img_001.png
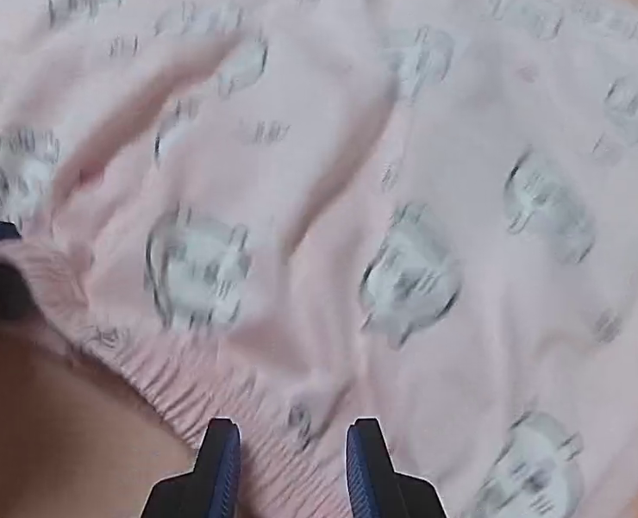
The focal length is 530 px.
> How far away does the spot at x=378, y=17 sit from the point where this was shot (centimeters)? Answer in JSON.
{"value_cm": 20.8}
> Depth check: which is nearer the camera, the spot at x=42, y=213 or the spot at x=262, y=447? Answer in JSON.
{"value": "spot at x=262, y=447"}
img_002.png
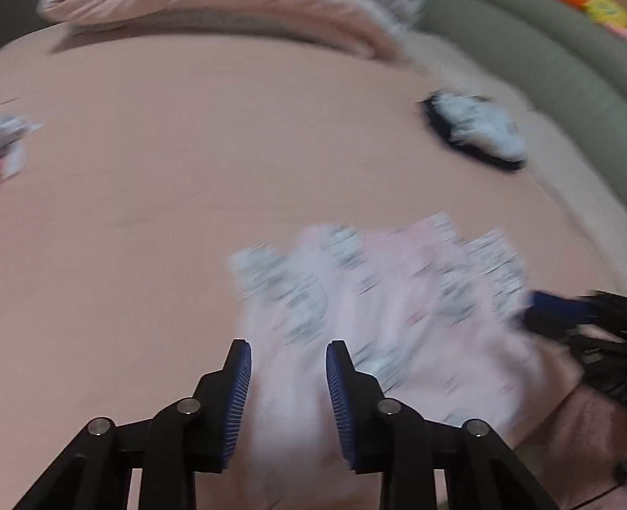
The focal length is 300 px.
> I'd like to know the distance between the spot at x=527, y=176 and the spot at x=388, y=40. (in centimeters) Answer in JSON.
{"value_cm": 48.9}
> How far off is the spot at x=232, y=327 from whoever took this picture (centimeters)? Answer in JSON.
{"value_cm": 17.6}
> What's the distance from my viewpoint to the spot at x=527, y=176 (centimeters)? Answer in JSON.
{"value_cm": 45.6}
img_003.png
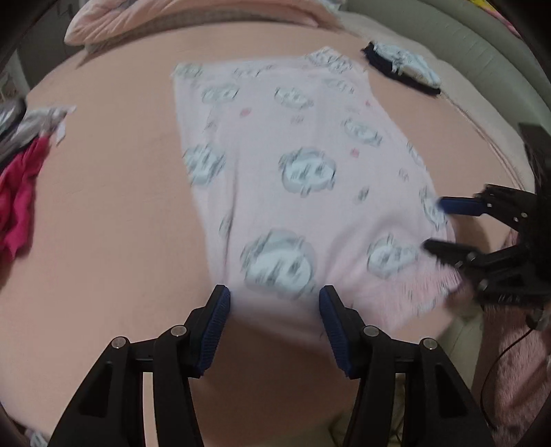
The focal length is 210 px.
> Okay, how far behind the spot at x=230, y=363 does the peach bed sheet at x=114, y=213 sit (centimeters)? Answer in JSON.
{"value_cm": 2.7}
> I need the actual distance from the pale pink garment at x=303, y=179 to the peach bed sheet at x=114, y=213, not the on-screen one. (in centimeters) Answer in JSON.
{"value_cm": 15.8}
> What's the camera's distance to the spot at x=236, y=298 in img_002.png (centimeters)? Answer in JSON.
{"value_cm": 18.7}
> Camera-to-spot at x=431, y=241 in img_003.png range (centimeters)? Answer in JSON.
{"value_cm": 13.4}
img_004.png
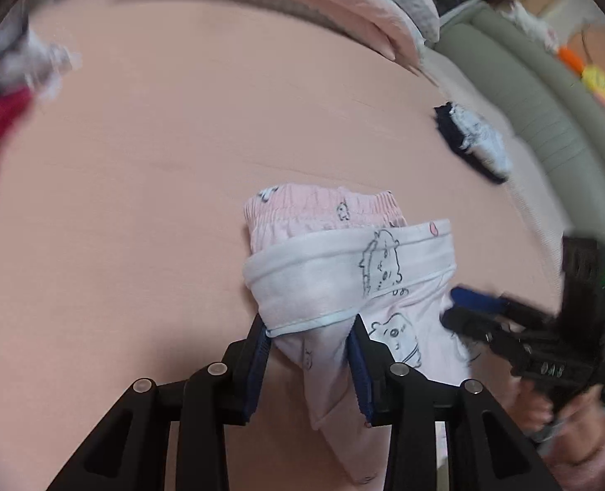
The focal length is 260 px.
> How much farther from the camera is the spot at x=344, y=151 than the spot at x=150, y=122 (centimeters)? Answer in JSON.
{"value_cm": 7.1}
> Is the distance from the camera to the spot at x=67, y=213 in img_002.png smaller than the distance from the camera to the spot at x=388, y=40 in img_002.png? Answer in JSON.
{"value": true}
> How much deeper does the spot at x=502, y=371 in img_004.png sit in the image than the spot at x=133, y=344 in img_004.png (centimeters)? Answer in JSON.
{"value_cm": 9.1}
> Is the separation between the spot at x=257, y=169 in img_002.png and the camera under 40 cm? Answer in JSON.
{"value": true}
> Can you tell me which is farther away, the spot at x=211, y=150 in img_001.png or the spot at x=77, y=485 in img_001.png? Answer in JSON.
{"value": "spot at x=211, y=150 in img_001.png"}
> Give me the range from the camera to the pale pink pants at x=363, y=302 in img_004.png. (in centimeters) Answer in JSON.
{"value_cm": 11.6}
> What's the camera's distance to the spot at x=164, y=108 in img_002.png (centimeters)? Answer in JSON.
{"value_cm": 29.4}
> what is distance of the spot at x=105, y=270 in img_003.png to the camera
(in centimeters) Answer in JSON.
{"value_cm": 11.8}
